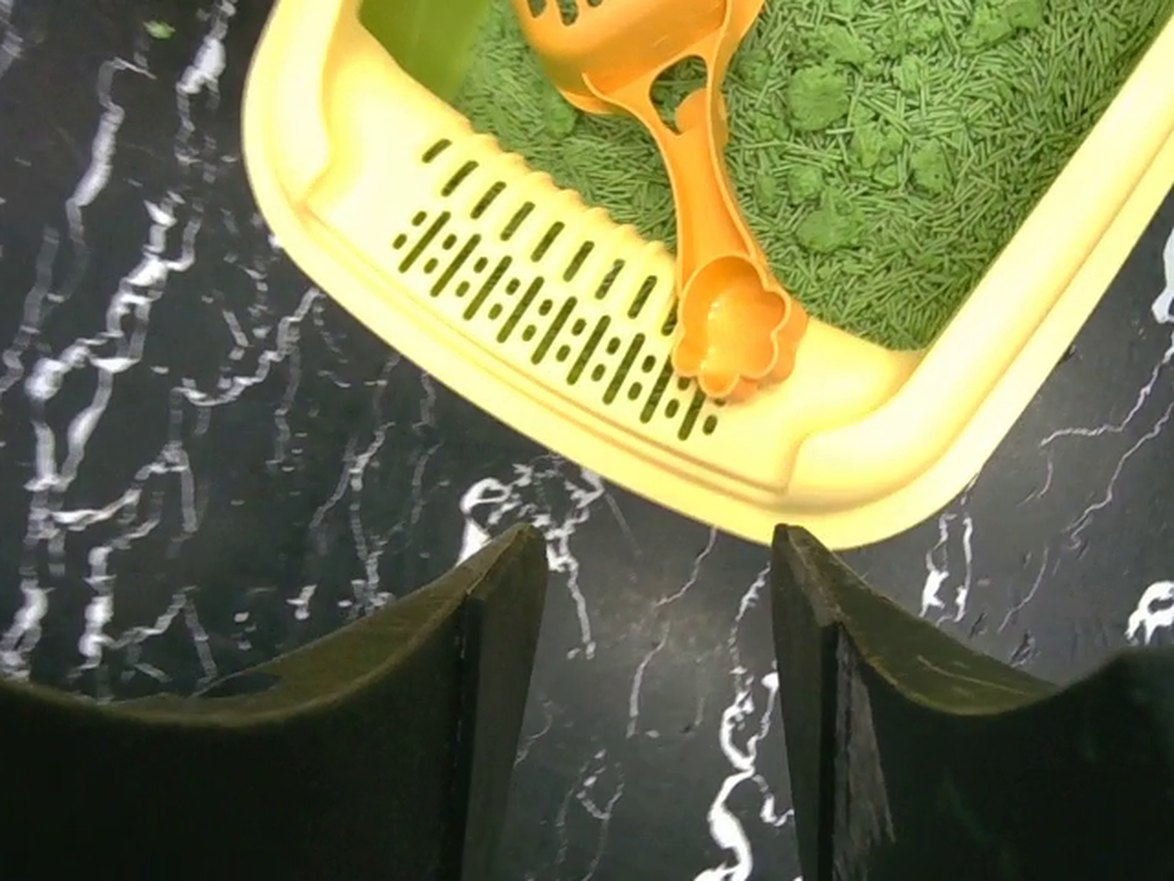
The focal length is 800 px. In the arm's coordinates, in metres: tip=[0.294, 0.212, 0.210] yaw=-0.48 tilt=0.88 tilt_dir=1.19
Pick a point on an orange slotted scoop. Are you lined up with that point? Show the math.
Orange slotted scoop: at (609, 44)
Where the gripper would land if lowered vertically: (707, 503)
Error right in the image ≈ -0.034 m
Error up in the image ≈ 0.158 m
Image right, in the arm's axes = (cos(yaw), sin(yaw)) = (cos(-0.48), sin(-0.48)) = (0.887, -0.462)
Image up, in the arm's axes = (-sin(yaw), cos(yaw)) = (0.462, 0.887)
Move = error right × image right + error up × image up = -0.034 × (0.887, -0.462) + 0.158 × (0.462, 0.887) = (0.043, 0.156) m
Target = tip + move = (0.294, 0.212) + (0.043, 0.156) = (0.337, 0.368) m
Length of the move = √(0.043² + 0.156²) = 0.162 m
Lined up (within 0.02 m)? 0.162 ≥ 0.02, so no
